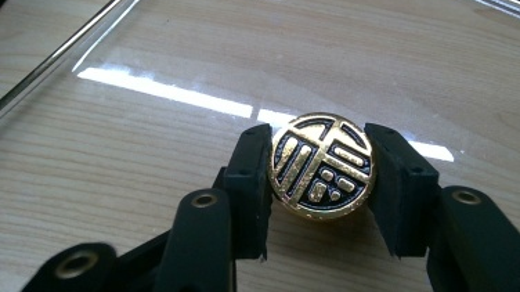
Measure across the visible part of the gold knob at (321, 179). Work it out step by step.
True span ≈ 2.9 cm
Edge pixels: (321, 114), (321, 219)
Span in pixels = 219 - 114 = 105 px
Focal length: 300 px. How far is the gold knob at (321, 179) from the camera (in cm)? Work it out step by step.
Distance = focal length · true span / span in pixels = 300 · 2.9 / 105 = 8.3 cm
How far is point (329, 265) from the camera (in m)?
0.106
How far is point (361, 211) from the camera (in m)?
0.112
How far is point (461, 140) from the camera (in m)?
0.123
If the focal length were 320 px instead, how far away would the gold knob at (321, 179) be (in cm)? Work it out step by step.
Distance = focal length · true span / span in pixels = 320 · 2.9 / 105 = 8.8 cm
